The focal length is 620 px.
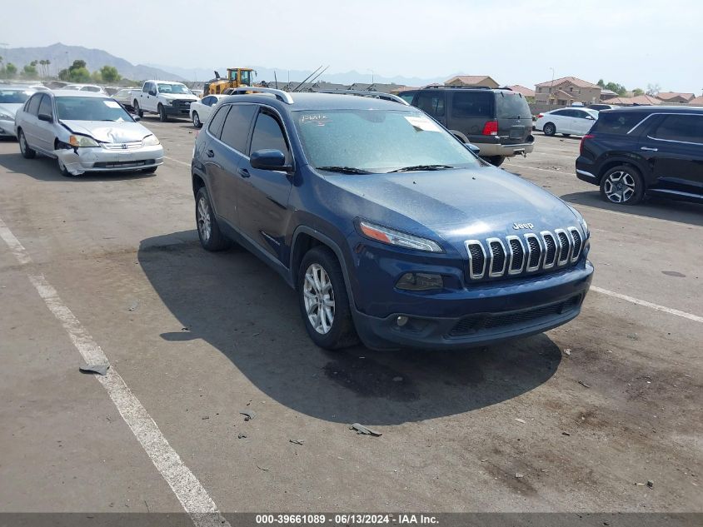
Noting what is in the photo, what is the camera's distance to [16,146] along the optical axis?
55.8 ft

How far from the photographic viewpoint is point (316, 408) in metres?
3.96

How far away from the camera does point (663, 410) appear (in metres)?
4.04

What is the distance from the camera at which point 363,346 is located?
4.83m

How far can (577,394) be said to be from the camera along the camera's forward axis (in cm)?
424

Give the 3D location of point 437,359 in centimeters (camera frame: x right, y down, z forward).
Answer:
(66, 73, 471)

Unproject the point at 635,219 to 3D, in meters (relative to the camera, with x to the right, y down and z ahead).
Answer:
(4.64, -0.72, 10.06)

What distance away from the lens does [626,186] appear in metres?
11.3

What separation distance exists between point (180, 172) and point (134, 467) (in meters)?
10.8

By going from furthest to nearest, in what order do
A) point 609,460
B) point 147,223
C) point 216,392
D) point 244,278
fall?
point 147,223, point 244,278, point 216,392, point 609,460

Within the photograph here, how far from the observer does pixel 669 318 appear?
5.65m

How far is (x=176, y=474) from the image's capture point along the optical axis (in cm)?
326

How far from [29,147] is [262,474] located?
13.3 metres

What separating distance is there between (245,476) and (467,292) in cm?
175

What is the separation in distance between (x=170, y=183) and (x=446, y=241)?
9140mm

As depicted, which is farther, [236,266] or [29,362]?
[236,266]

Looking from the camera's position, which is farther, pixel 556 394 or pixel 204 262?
pixel 204 262

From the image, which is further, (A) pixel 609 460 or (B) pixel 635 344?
(B) pixel 635 344

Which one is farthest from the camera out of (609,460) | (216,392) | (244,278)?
(244,278)

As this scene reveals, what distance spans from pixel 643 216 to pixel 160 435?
9.21 m

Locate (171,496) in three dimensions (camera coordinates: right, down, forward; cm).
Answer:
(-90, 117, 309)

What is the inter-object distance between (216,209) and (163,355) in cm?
247

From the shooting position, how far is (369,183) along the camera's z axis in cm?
468
